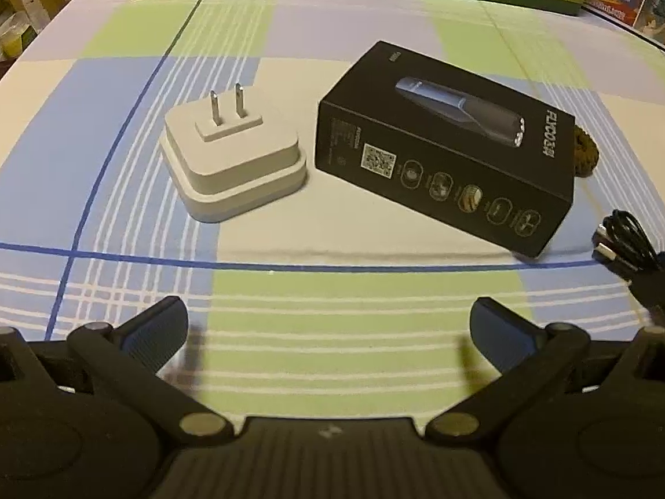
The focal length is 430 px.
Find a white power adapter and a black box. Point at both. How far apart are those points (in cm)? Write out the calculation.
White power adapter: pixel (233, 161), depth ~ 19.0 cm
Black box: pixel (471, 153), depth ~ 18.3 cm
Gap across the image ~ 10.6 cm
Depth gap = 19.0 - 18.3 = 0.7 cm
Straight-line distance = sqrt(gap across the image**2 + depth gap**2) = sqrt(10.6**2 + 0.7**2) = 10.6 cm
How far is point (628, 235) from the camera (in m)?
0.193
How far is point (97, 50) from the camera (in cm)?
29.4
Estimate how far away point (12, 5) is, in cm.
66.5
